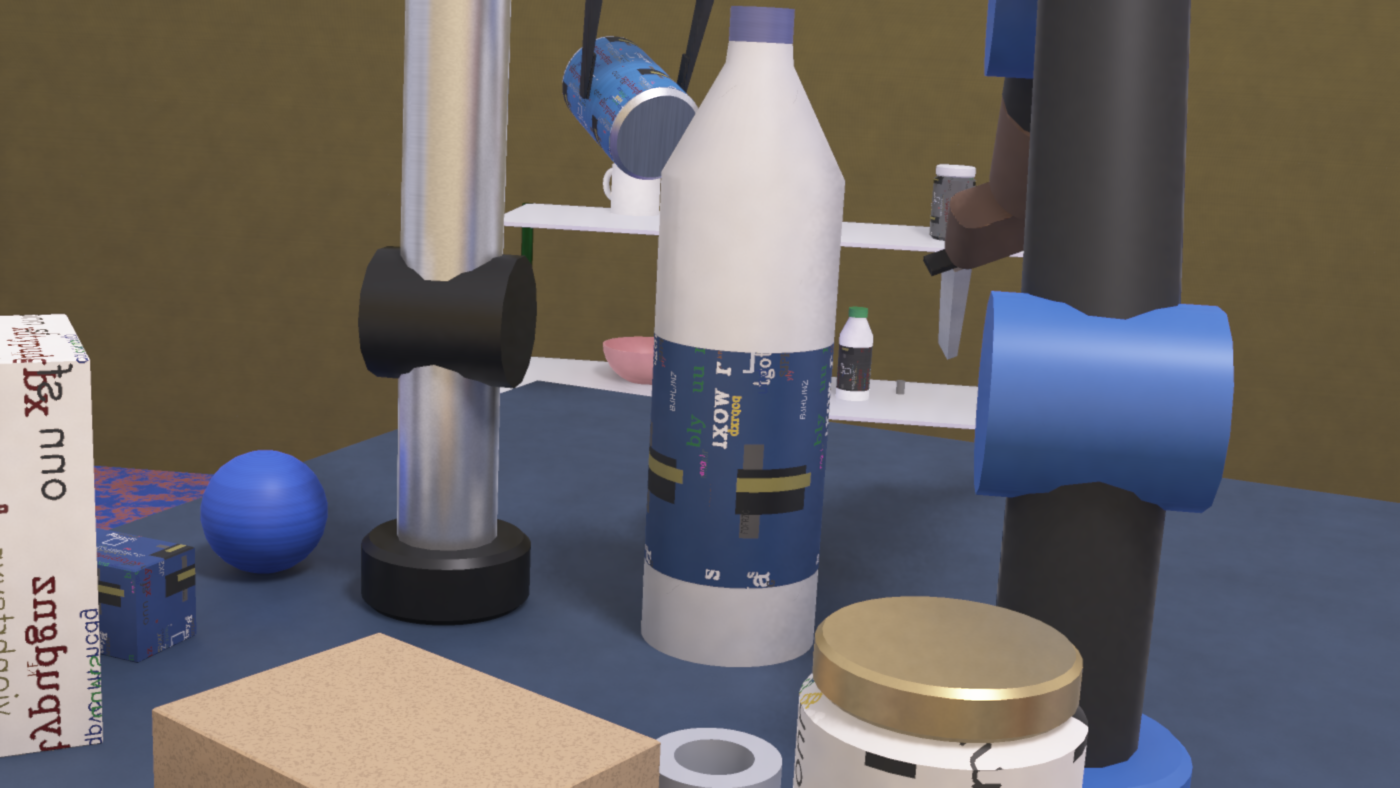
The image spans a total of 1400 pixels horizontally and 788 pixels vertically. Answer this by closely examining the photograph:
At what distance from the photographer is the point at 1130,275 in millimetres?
566

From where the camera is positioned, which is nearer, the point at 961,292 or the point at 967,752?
the point at 967,752

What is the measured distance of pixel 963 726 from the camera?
1.331ft

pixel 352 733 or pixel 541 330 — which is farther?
pixel 541 330

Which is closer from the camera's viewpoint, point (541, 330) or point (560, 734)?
point (560, 734)

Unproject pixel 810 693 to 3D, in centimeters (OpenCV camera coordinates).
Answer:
(3.1, 8.4, 44.1)

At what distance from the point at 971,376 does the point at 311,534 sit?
110.85 inches

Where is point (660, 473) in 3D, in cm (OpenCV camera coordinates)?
(-1.9, 3.8, 75.8)

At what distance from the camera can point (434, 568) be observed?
30.74 inches

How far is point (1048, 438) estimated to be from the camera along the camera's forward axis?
0.554 meters

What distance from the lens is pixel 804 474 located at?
2.460 ft

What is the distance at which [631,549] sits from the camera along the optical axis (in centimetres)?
92.7

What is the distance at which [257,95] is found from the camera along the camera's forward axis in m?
3.546

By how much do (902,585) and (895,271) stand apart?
2656 millimetres

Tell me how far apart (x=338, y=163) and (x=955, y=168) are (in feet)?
5.669

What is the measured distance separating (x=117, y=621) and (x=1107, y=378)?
462mm

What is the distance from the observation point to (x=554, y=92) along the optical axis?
11.428 ft
